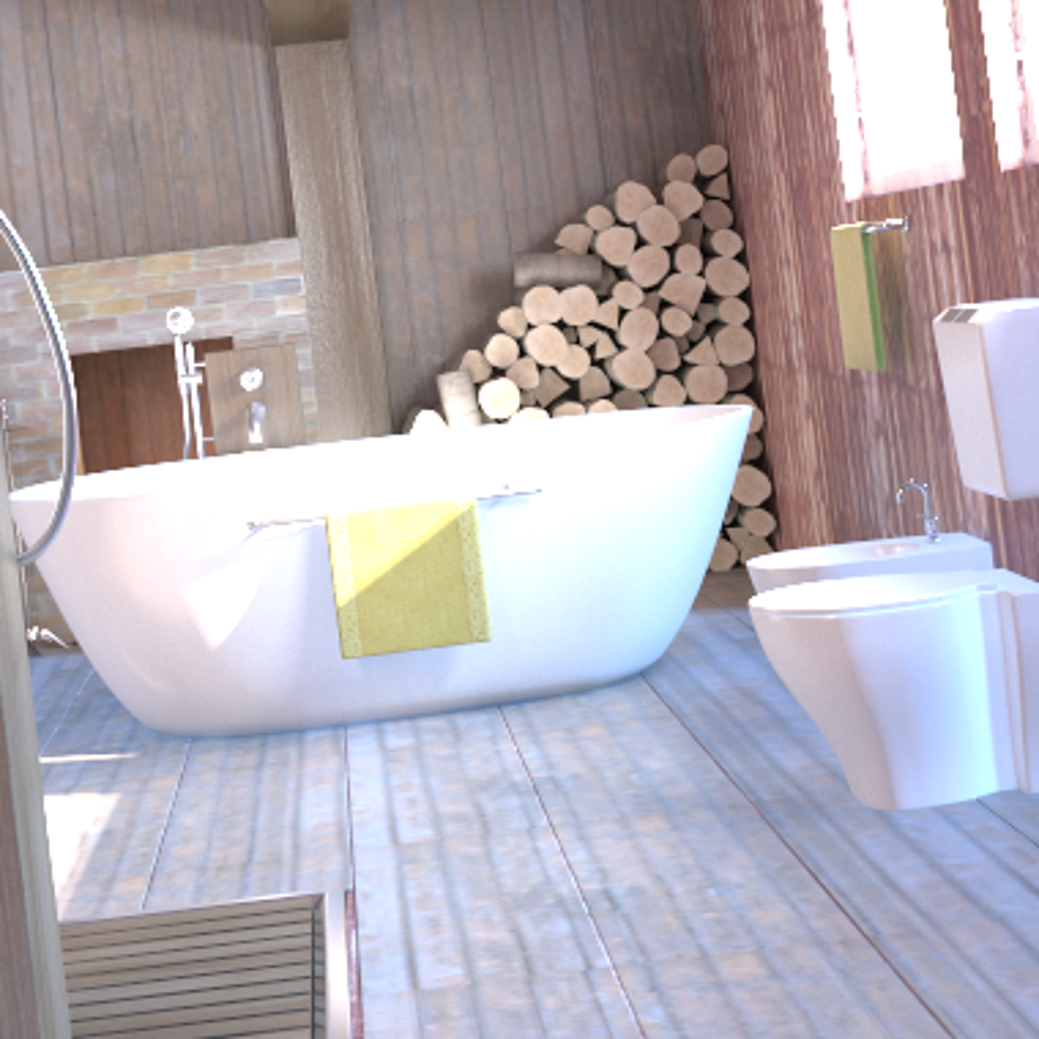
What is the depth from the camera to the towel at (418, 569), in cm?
587.1
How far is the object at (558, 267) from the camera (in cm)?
825.2
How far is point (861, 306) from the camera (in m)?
5.99
